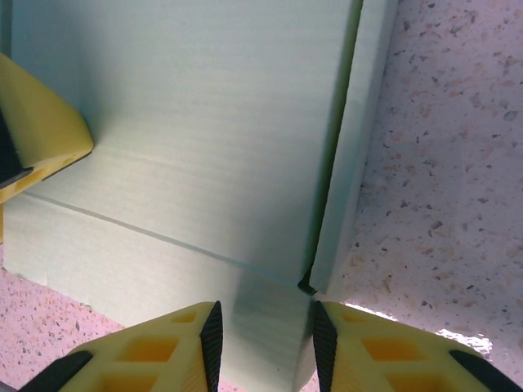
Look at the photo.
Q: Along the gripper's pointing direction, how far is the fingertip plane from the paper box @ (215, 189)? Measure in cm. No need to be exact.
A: 2
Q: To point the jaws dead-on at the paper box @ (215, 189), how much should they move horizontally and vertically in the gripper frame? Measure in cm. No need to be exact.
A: left by 2, up by 3
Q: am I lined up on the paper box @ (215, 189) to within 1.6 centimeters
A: No.
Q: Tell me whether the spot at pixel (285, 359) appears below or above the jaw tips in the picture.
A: Below.
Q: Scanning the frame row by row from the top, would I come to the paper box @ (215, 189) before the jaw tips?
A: Yes.
